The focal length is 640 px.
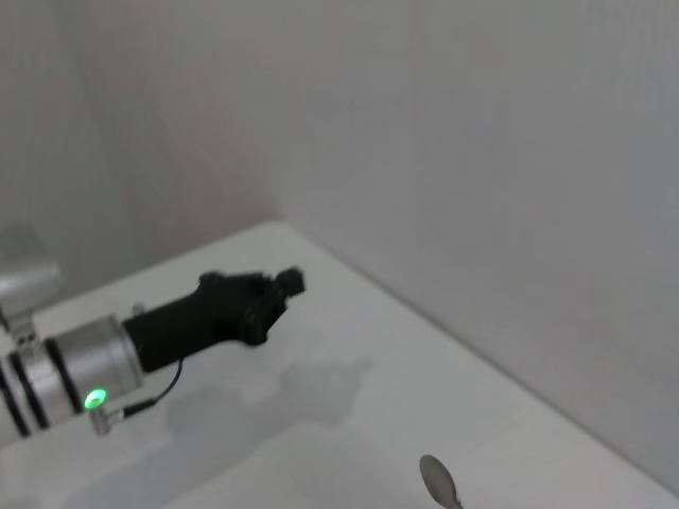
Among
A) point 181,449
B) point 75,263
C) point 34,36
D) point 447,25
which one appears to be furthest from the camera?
point 75,263

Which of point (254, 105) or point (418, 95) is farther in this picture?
point (254, 105)

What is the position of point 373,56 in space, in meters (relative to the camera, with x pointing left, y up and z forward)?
(-0.023, 0.169, 0.545)

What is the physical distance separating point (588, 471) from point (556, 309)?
13.1cm

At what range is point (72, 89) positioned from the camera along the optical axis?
117.1 cm

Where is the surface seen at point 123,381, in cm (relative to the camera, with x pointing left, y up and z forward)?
(14.4, -8.1, 41.7)

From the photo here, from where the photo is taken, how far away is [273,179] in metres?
0.814

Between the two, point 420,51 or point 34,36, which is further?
point 34,36

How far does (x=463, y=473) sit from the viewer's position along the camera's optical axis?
51.3 centimetres

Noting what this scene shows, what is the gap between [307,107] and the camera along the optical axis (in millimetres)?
673

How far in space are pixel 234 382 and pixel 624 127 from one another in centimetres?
40.8

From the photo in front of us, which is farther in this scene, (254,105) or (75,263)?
(75,263)

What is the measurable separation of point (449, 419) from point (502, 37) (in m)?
0.315

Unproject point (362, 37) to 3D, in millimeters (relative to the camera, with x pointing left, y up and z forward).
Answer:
(-13, 186, 549)

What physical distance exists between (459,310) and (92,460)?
1.148ft

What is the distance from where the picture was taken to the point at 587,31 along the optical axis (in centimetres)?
37.1

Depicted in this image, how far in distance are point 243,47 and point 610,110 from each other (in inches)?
18.14

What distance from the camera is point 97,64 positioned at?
113.5 centimetres

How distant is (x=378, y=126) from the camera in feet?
1.919

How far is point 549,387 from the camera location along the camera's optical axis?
21.78 inches

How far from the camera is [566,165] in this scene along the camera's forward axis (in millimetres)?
423

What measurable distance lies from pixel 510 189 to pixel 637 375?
0.529 ft

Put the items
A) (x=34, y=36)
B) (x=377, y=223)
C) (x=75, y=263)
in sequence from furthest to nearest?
1. (x=75, y=263)
2. (x=34, y=36)
3. (x=377, y=223)
